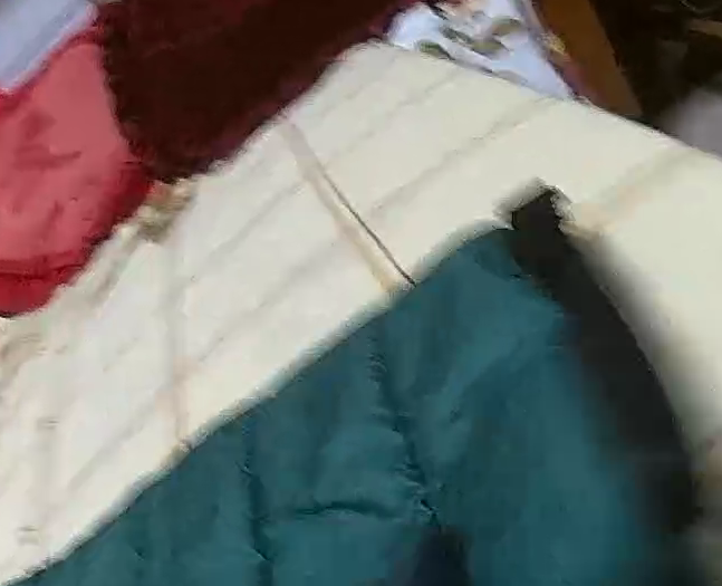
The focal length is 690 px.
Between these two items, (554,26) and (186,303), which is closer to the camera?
(186,303)

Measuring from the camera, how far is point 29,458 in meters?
0.401

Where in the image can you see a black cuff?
(546, 232)

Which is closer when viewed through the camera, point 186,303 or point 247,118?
point 186,303

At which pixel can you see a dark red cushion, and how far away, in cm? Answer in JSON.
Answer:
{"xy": [272, 3], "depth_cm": 79.2}

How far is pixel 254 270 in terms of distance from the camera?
0.349 metres

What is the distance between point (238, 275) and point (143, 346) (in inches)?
2.91

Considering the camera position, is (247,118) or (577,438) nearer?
(577,438)

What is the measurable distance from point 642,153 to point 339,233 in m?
0.143

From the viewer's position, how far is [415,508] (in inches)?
5.81

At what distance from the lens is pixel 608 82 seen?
2.520 feet

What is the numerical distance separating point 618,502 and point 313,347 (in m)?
0.164

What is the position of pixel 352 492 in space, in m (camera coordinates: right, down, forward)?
(-0.003, 0.047, 0.161)

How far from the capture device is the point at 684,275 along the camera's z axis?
16.9cm

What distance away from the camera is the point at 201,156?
2.402ft

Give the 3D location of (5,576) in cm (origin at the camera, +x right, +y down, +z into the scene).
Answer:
(-20.3, 14.1, 31.8)

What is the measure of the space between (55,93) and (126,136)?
14.8 centimetres

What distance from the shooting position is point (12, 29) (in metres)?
0.854

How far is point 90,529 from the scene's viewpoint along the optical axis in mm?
283
